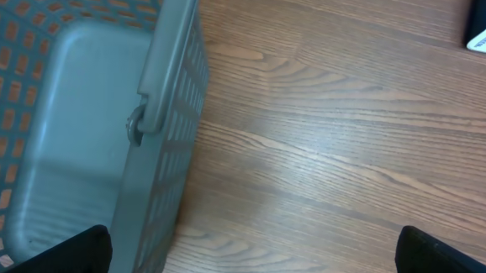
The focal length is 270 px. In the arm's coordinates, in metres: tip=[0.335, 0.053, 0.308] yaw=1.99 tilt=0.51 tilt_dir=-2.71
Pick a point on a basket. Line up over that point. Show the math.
Basket: pixel (86, 143)
Going straight down, the gripper lands at: (250, 178)
Gap right in the picture ≈ -0.251 m
Gap up in the picture ≈ 0.052 m
Picture right, in the arm's axes = (cos(yaw), sin(yaw)) = (cos(1.99), sin(1.99)) = (-0.407, 0.913)
Picture up, in the arm's axes = (-sin(yaw), cos(yaw)) = (-0.913, -0.407)
Move = gap right * picture right + gap up * picture up = -0.251 * (-0.407, 0.913) + 0.052 * (-0.913, -0.407) = (0.055, -0.250) m
New position = tip + move = (0.335, 0.053) + (0.055, -0.250) = (0.390, -0.197) m
Length of the move = sqrt(0.055^2 + (-0.250)^2) = 0.256 m
Lined up to begin with (within 0.02 m)? 0.256 >= 0.02, so no
